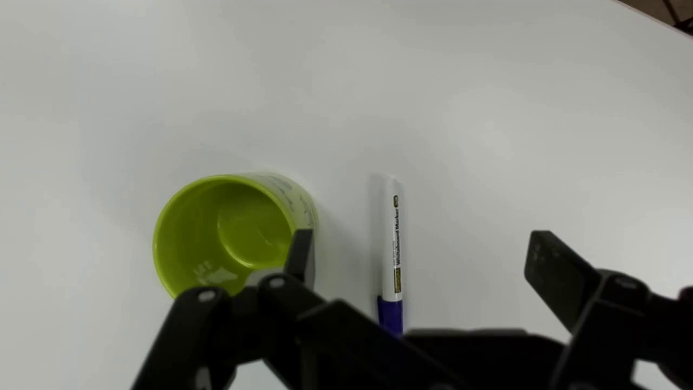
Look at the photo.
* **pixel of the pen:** (391, 243)
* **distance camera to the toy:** not in frame
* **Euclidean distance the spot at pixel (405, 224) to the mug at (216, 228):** 14.5 centimetres
